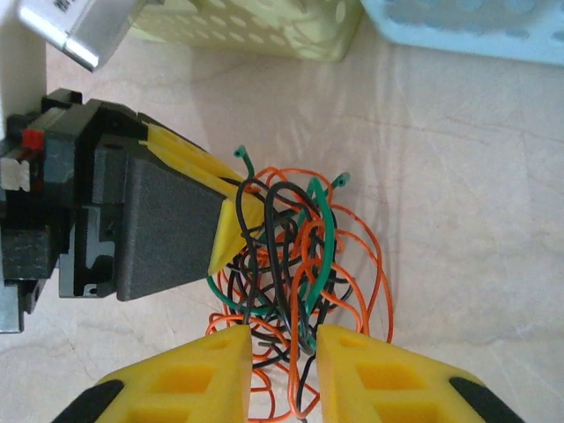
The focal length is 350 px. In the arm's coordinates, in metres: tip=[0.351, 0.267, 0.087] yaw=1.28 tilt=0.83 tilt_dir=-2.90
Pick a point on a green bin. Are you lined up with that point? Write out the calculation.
Green bin: pixel (256, 30)
Where the gripper would land, going straight down: (353, 325)
Offset right in the picture: about -0.034 m
Offset up in the picture: about 0.142 m
Picture right, in the arm's axes = (cos(yaw), sin(yaw)) = (cos(1.28), sin(1.28)) = (0.287, 0.958)
Picture up, in the arm's axes = (-sin(yaw), cos(yaw)) = (-0.958, 0.287)
Move = offset right * picture right + offset up * picture up = -0.034 * (0.287, 0.958) + 0.142 * (-0.958, 0.287) = (-0.146, 0.008) m
Goal = tip + move = (0.351, 0.267) + (-0.146, 0.008) = (0.205, 0.275) m
Distance to move = sqrt((-0.146)^2 + 0.008^2) = 0.146 m
Lined up (within 0.02 m)? 0.146 >= 0.02, so no
